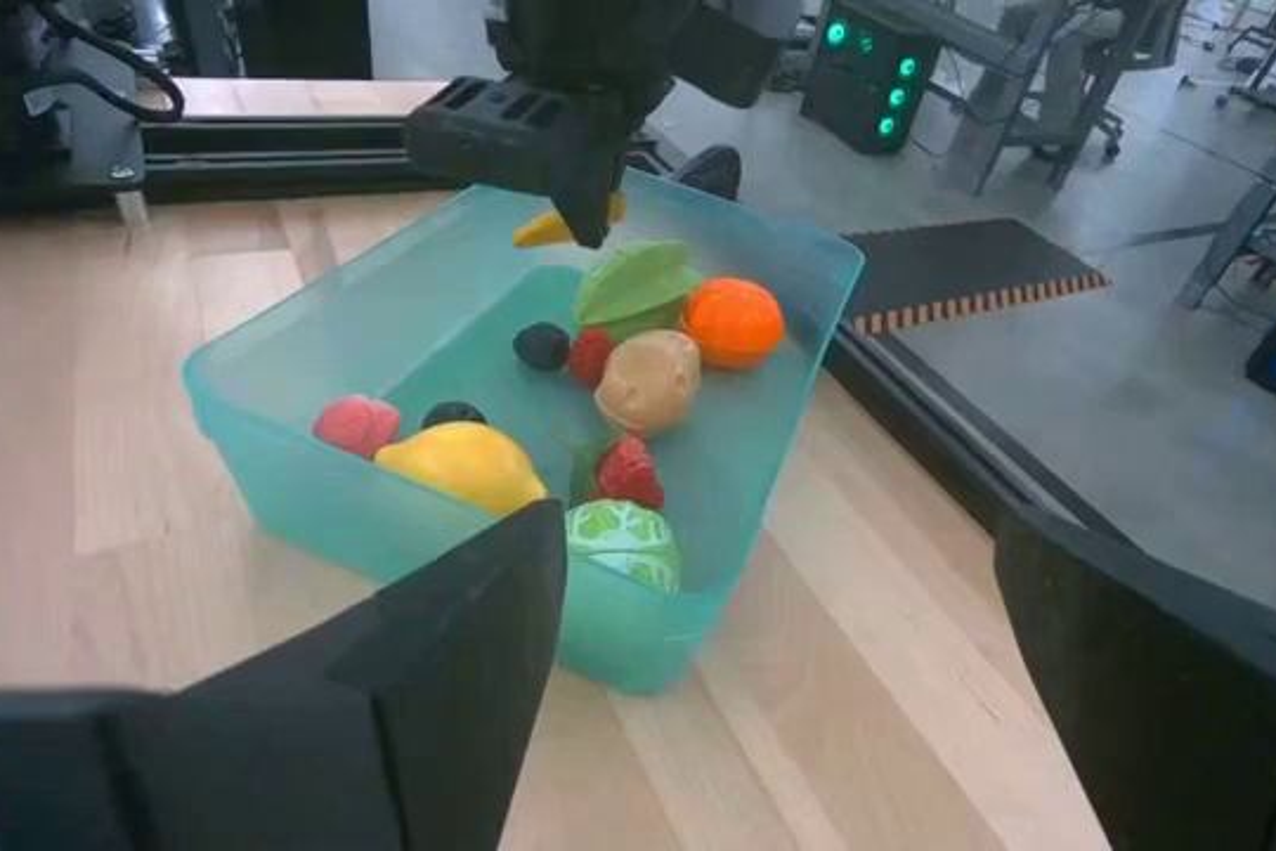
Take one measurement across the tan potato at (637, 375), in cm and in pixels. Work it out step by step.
Real size ≈ 4.1 cm
Opposite edges: (607, 364), (693, 396)
Size in the image = √((693 − 607)² + (396 − 364)²) = 92 px
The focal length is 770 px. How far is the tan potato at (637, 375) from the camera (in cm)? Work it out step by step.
Distance = focal length × real size ÷ size in the image = 770 × 4.1 ÷ 92 = 34.3 cm
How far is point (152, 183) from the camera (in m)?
0.409
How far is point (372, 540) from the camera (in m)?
0.254
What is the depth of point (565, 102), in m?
0.271
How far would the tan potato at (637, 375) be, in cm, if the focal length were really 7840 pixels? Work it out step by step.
Distance = focal length × real size ÷ size in the image = 7840 × 4.1 ÷ 92 = 349.4 cm
